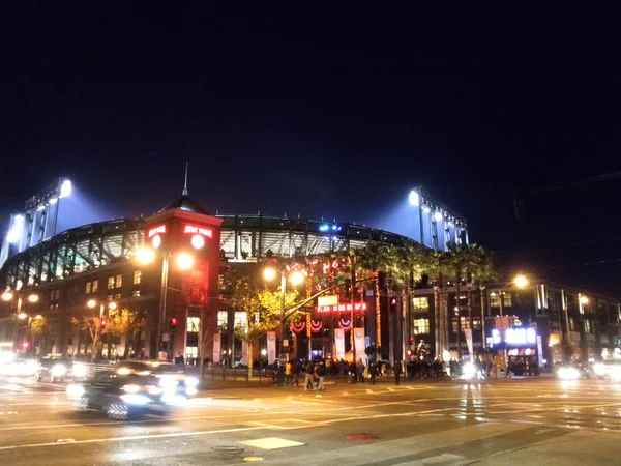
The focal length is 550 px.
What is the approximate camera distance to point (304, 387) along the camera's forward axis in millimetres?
32906

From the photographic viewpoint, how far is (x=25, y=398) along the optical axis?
2344 cm

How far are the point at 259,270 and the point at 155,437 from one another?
56282 mm

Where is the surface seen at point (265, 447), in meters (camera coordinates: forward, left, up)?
(11.82, 0.97, -4.64)

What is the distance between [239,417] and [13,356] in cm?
5619

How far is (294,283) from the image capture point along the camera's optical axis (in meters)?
53.6

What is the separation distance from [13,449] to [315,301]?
59.2 meters

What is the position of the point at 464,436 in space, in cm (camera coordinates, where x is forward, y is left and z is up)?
(1358, -381, -505)

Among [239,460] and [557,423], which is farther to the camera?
[557,423]

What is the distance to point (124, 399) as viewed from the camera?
1652cm

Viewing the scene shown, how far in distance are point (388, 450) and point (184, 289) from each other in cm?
6665

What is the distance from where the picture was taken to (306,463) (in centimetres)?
1028

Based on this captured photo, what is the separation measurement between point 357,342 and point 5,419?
1416 inches

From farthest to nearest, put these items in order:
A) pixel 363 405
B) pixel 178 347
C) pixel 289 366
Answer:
pixel 178 347, pixel 289 366, pixel 363 405

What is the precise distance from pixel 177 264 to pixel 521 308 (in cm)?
4853

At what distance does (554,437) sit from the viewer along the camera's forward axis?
13.3 metres

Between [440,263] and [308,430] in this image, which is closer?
[308,430]

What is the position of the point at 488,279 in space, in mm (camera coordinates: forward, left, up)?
(62531, -20287, -5264)

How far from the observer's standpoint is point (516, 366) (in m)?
55.0

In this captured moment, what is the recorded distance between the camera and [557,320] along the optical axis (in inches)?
3081

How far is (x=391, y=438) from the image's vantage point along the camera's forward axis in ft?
43.8

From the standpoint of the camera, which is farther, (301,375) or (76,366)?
(301,375)

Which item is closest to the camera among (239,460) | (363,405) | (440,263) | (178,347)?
(239,460)
